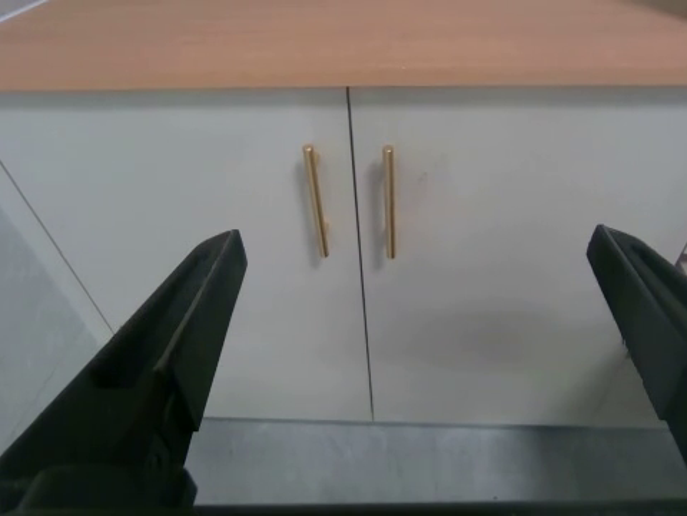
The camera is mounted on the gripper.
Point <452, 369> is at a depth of 77 centimeters.
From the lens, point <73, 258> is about 65 centimeters away.
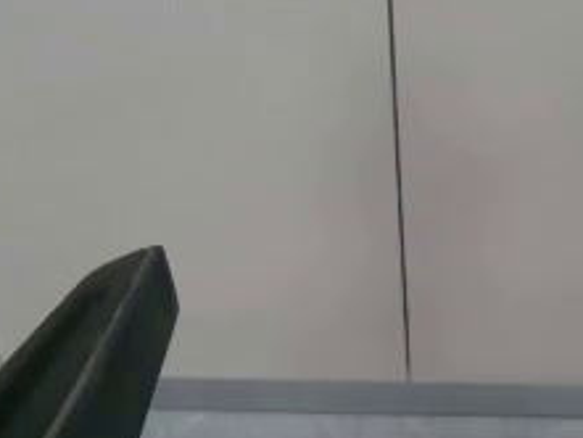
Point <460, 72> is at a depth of 63 centimeters.
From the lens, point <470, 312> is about 78 centimeters away.
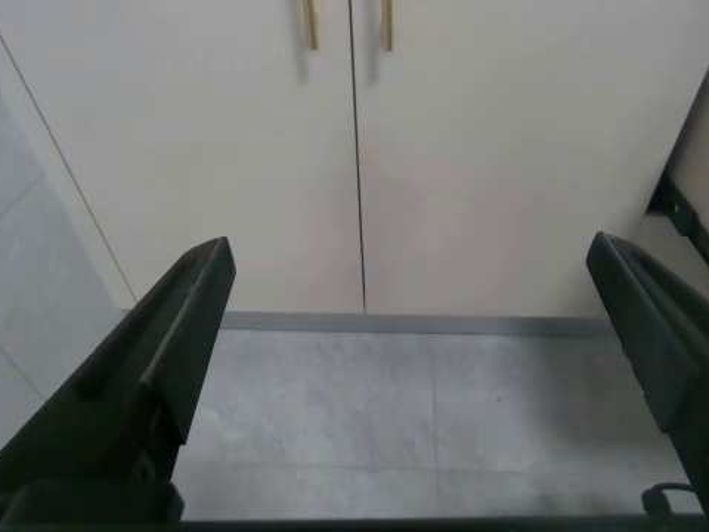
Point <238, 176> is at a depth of 68 centimeters.
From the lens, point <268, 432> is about 84 centimeters away.
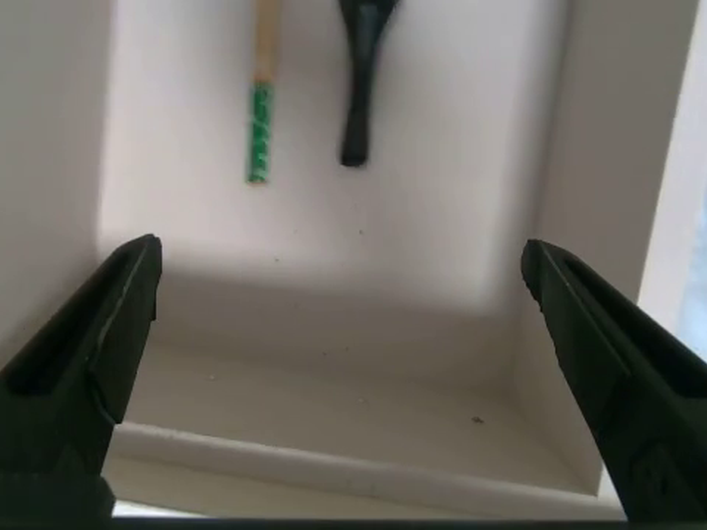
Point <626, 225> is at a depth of 25 centimeters.
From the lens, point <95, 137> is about 33 centimeters away.
